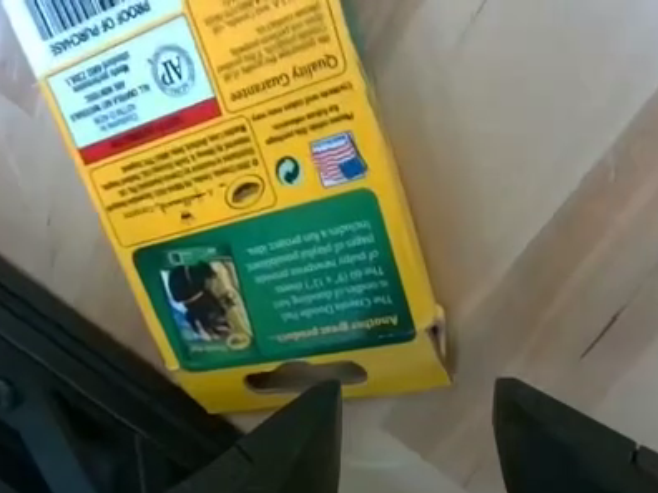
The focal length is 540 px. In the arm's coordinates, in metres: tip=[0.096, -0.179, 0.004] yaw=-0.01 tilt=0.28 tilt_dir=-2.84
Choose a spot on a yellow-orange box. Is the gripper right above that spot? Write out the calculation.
Yellow-orange box: pixel (250, 198)
Going straight down, the gripper lands at: (433, 363)
Gap right in the picture ≈ -0.039 m
Gap up in the picture ≈ 0.037 m
Picture right, in the arm's axes = (cos(yaw), sin(yaw)) = (cos(-0.01), sin(-0.01)) = (1.000, -0.010)
Picture up, in the arm's axes = (-sin(yaw), cos(yaw)) = (0.010, 1.000)
Move = gap right × picture right + gap up × picture up = -0.039 × (1.000, -0.010) + 0.037 × (0.010, 1.000) = (-0.039, 0.037) m
New position = tip + move = (0.096, -0.179) + (-0.039, 0.037) = (0.057, -0.142) m
Distance to move = √((-0.039)² + 0.037²) = 0.054 m
Lined up (within 0.02 m)? 0.054 ≥ 0.02, so no
